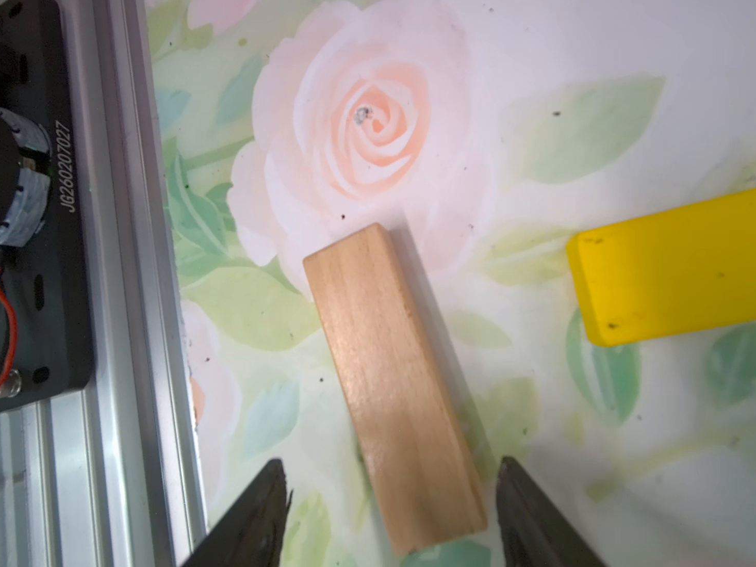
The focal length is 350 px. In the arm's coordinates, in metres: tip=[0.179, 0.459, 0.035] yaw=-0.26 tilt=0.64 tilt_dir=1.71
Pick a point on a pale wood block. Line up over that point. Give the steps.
Pale wood block: pixel (391, 378)
Going straight down, the gripper lands at: (398, 460)
Offset right in the image ≈ -0.002 m
Offset up in the image ≈ 0.022 m
Image right, in the arm's axes = (cos(yaw), sin(yaw)) = (cos(-0.26), sin(-0.26)) = (0.966, -0.257)
Image up, in the arm's axes = (-sin(yaw), cos(yaw)) = (0.257, 0.966)
Move = offset right · image right + offset up · image up = -0.002 · (0.966, -0.257) + 0.022 · (0.257, 0.966) = (0.004, 0.022) m
New position = tip + move = (0.179, 0.459) + (0.004, 0.022) = (0.183, 0.481) m
Length of the move = √(0.004² + 0.022²) = 0.022 m
Already lined up (within 0.02 m)? 0.022 ≥ 0.02, so no
